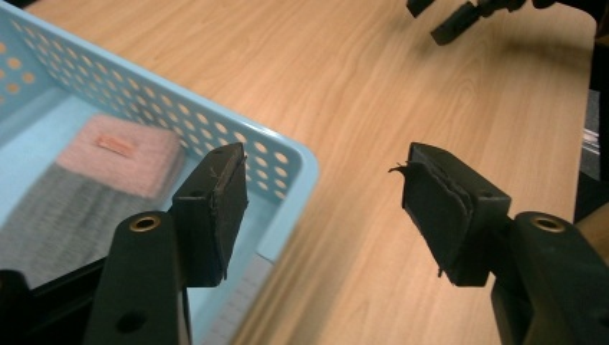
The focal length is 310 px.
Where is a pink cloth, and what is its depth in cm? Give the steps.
Pixel: (125, 154)
Edges: (75, 139), (178, 170)
Size in the image = √((178 − 75)² + (170 − 139)²) = 108 px
True size ≈ 7.8 cm
Distance = focal length × true size / size in the image = 310 × 7.8 / 108 = 22.4 cm
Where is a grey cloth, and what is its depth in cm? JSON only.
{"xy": [71, 212], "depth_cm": 20.5}
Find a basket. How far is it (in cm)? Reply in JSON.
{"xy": [68, 82], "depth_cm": 27.7}
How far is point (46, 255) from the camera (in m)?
0.19
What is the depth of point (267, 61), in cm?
33.6
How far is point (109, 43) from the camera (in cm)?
34.1
